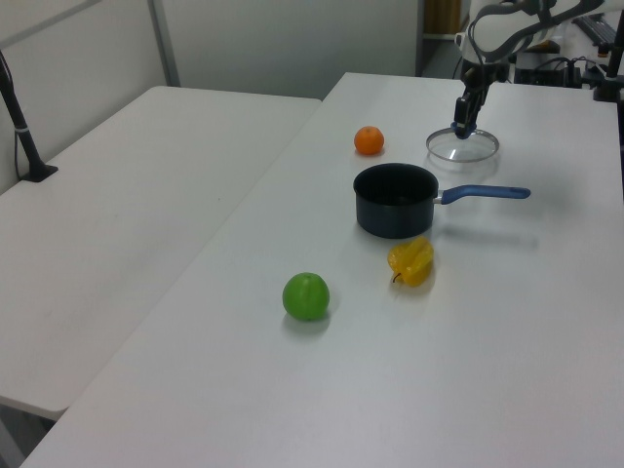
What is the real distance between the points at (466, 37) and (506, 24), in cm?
18.3
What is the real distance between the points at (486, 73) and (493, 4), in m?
0.149
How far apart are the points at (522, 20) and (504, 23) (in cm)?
3.3
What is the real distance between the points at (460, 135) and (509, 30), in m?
0.328
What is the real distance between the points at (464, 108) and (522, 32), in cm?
25.7
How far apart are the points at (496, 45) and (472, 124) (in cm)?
33.0
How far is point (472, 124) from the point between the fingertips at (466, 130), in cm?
2.9
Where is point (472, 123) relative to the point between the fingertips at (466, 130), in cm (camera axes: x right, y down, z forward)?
1.8, -1.9, 1.4
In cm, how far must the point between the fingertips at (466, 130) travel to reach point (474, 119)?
3.4
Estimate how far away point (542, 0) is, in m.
1.027
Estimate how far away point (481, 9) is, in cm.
120.0
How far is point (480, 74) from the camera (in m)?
1.283
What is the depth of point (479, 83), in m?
1.294
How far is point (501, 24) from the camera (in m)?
1.088
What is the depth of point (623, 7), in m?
0.987
